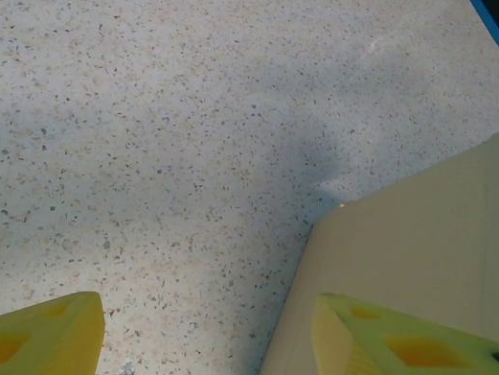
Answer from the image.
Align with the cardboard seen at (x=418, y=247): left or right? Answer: Right.
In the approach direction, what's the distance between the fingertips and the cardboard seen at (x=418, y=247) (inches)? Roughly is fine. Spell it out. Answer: Three inches.
